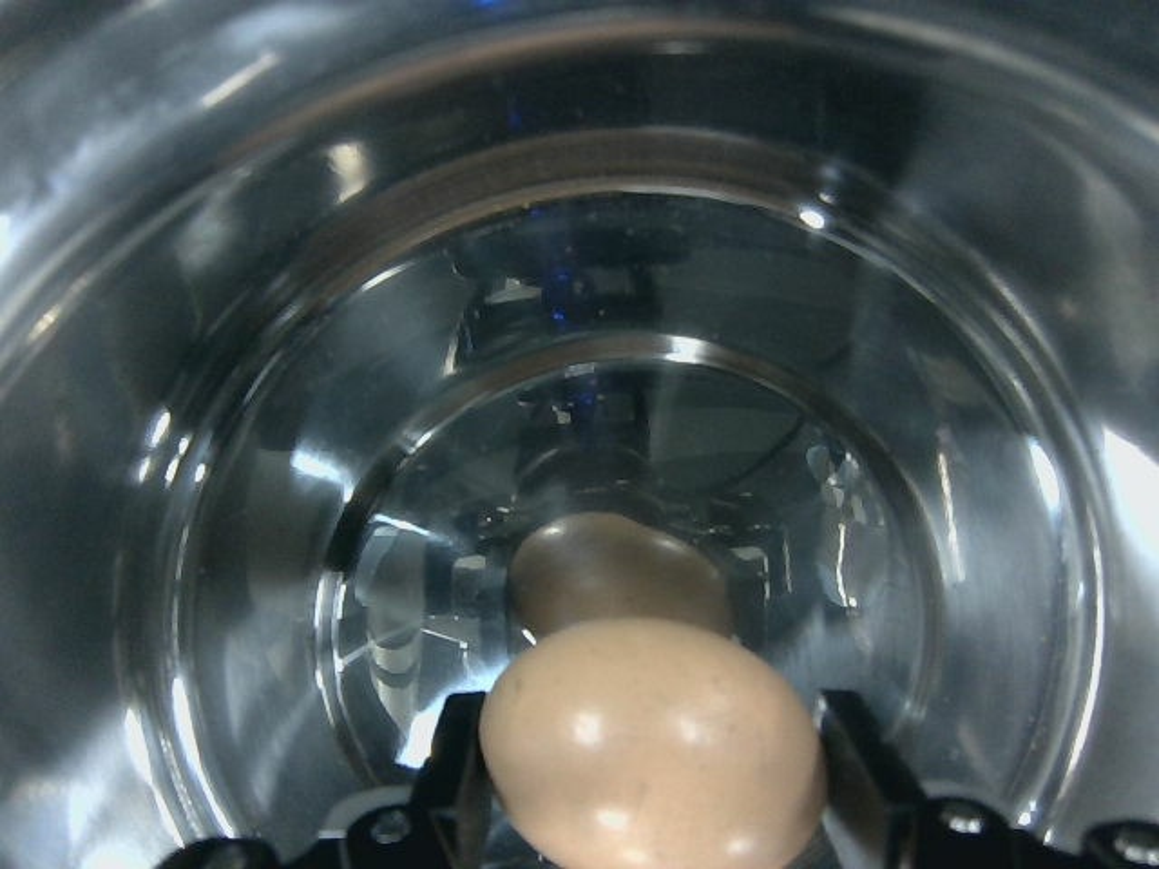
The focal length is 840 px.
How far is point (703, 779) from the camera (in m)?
0.120
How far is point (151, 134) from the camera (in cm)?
10.8
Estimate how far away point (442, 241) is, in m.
0.143
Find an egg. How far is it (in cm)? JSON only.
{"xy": [645, 743], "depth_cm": 12.0}
